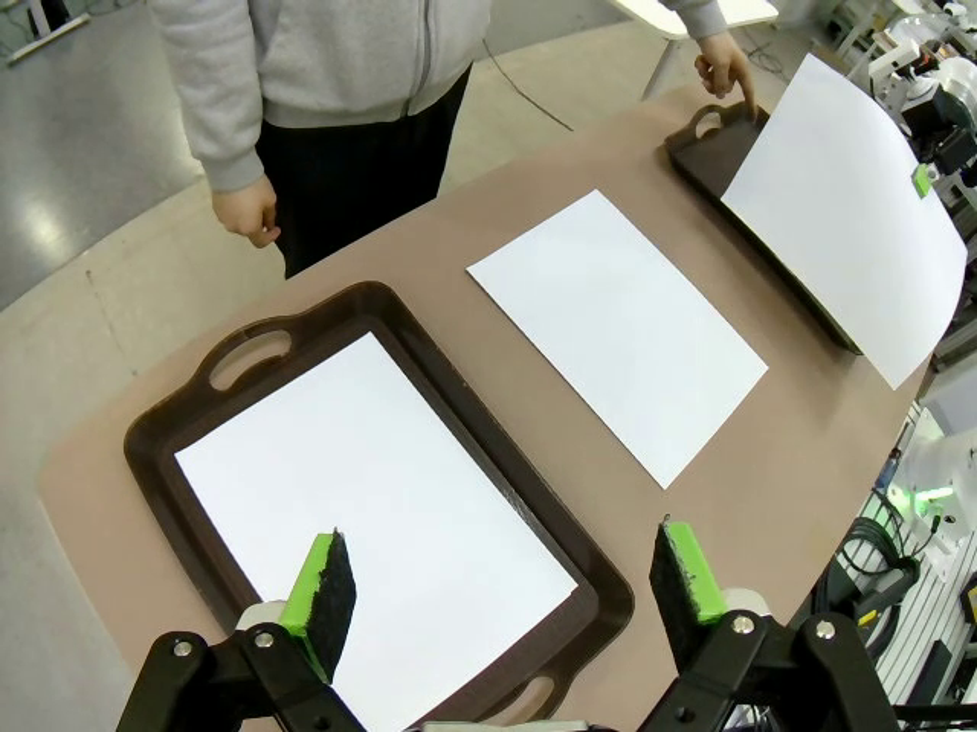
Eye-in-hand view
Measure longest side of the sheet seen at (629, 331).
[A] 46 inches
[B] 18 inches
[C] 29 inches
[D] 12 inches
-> [D]
